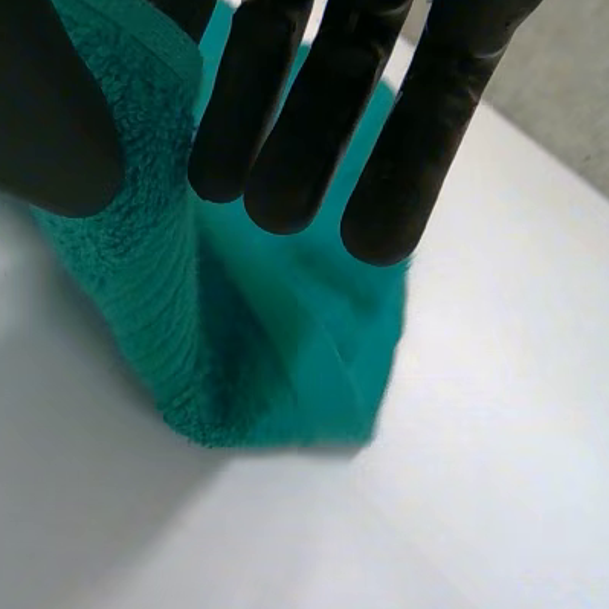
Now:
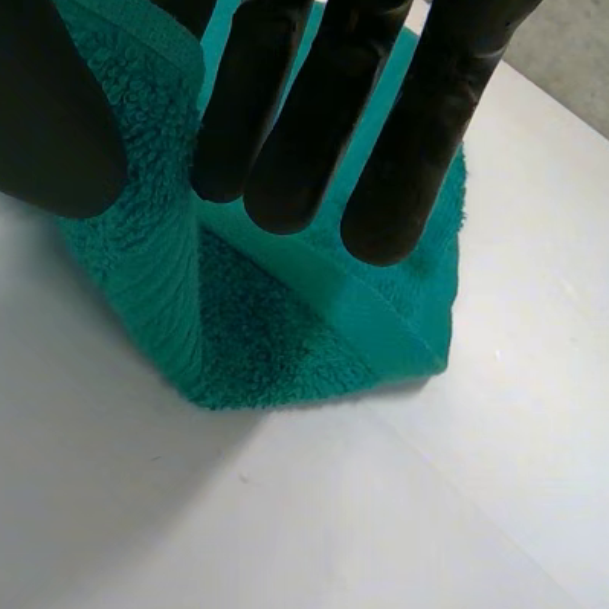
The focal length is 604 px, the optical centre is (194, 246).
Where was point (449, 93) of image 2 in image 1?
on the gripper
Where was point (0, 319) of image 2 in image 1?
out of view
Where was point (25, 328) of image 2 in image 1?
[6, 372]
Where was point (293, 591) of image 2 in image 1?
out of view
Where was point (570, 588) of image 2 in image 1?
out of view
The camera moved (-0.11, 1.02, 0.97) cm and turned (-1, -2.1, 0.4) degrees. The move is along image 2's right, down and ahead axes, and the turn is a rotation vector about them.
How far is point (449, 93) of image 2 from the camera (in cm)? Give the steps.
Match in image 1: it moves with the camera, so can't triangulate
Depth by eye ≈ 11.2 cm
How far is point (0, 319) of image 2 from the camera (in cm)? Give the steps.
Match in image 1: out of view, so can't triangulate
Depth by eye ≈ 15.4 cm
